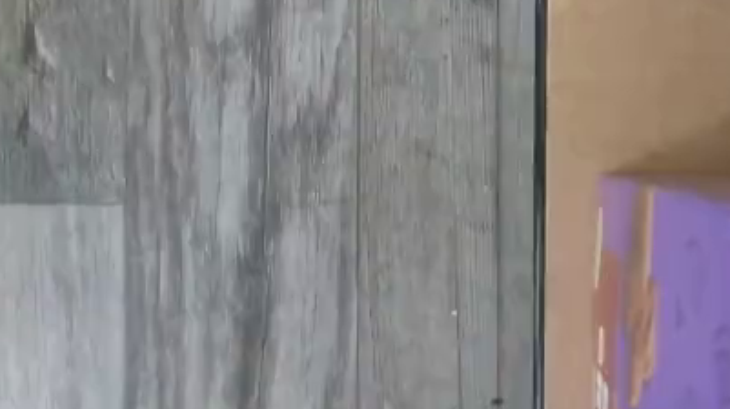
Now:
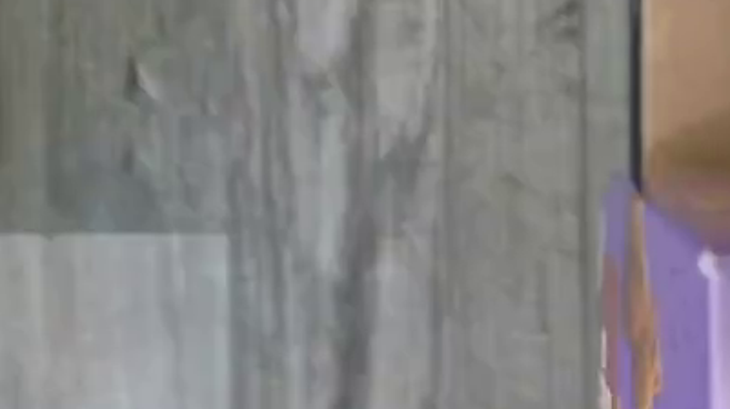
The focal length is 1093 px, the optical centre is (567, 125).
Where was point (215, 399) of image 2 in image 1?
[109, 375]
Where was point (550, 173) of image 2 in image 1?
[463, 143]
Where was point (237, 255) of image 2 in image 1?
[135, 225]
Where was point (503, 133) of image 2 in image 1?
[415, 101]
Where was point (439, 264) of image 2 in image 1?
[347, 236]
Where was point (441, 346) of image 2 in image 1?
[348, 321]
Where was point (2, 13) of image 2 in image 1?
out of view
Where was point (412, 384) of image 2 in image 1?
[317, 361]
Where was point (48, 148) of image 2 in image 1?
out of view
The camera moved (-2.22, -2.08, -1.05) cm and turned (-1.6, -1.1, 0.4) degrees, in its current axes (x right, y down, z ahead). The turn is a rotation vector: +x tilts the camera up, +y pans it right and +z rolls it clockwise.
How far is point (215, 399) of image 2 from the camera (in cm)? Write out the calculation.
Match in image 1: (109, 375)
Lens distortion: small
Corrected for the turn = (109, 375) rotated by (1.6, 1.1, -0.4) degrees = (138, 344)
Disparity in x = 138 - 215 = -77 px
Pixels from centre = 138 - 567 = -429 px
Depth = (focal length * move right - pixels from centre * move ahead) / disparity = (1093 * (-2.22) - (-429) * (-1.05)) / (-77) = (-2426.46 - 450.45) / (-77) = -2876.91 / (-77) = 37.4 cm
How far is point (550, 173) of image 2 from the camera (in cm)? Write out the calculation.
Match in image 1: (463, 143)
Lens distortion: small
Corrected for the turn = (463, 143) rotated by (1.6, 1.1, -0.4) degrees = (484, 113)
Disparity in x = 484 - 550 = -66 px
Pixels from centre = 484 - 567 = -83 px
Depth = (focal length * move right - pixels from centre * move ahead) / disparity = (1093 * (-2.22) - (-83) * (-1.05)) / (-66) = (-2426.46 - 87.15) / (-66) = -2513.61 / (-66) = 38.1 cm
